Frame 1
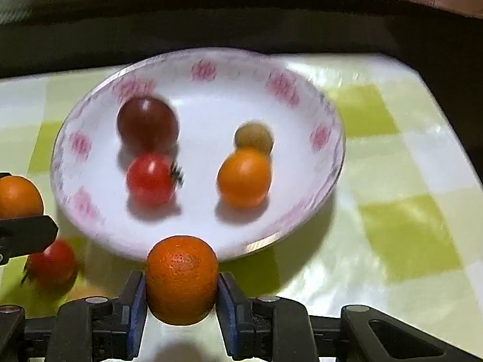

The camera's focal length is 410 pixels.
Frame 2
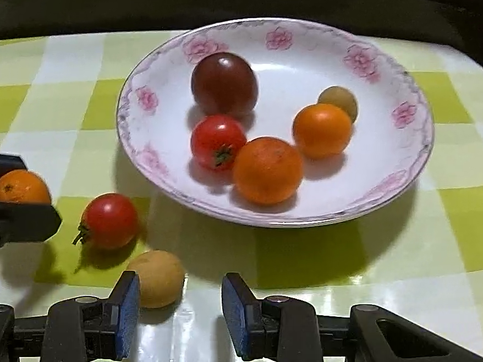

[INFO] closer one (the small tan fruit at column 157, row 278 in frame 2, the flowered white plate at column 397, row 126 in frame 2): small tan fruit
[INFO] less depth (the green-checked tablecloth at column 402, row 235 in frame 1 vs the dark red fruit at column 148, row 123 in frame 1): green-checked tablecloth
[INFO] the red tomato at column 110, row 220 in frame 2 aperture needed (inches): 1.2
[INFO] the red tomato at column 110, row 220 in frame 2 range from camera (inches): 7.6
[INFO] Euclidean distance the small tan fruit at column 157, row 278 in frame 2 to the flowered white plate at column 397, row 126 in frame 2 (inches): 6.5
